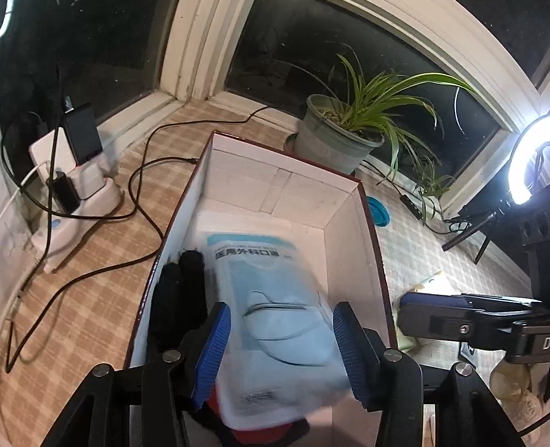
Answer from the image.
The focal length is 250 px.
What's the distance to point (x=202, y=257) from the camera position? approximately 22.0 cm
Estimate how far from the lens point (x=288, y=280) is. approximately 22.0 cm
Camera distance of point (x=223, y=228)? approximately 30.0 cm
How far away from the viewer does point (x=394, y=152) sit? approximately 30.1 cm
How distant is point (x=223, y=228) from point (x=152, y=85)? approximately 35.6 cm
